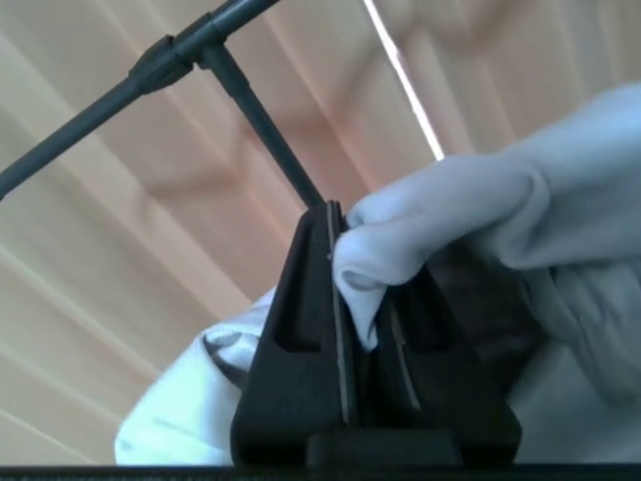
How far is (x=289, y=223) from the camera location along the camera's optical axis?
2.481 feet

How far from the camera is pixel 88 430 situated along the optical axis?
100.2cm

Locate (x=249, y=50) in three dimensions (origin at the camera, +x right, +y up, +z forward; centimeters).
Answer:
(-9.8, 25.5, 58.0)

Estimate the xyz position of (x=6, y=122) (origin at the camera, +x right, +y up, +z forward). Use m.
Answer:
(-0.447, 0.168, 0.603)

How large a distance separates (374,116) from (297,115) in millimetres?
113

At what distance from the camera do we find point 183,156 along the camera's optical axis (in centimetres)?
65.5

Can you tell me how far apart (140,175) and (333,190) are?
0.295m

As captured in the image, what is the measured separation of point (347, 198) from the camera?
2.400 ft

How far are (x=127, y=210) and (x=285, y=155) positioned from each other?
15.04 inches

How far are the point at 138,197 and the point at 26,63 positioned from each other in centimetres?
22.2

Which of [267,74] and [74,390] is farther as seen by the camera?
[74,390]

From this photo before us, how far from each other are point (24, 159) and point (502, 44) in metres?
0.601

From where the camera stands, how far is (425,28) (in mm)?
546

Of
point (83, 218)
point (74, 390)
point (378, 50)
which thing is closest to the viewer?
point (378, 50)

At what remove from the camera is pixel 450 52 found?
57.3 centimetres

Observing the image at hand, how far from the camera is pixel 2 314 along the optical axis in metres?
0.798

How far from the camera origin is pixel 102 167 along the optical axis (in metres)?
0.642

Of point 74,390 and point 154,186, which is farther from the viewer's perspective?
point 74,390

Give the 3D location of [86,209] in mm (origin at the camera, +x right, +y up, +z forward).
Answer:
(-383, 51, 698)

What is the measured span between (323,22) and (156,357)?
71.3 cm

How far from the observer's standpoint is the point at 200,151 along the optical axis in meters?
0.662

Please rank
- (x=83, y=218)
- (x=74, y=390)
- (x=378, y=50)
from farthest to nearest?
(x=74, y=390) > (x=83, y=218) > (x=378, y=50)

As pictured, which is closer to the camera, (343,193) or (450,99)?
(450,99)
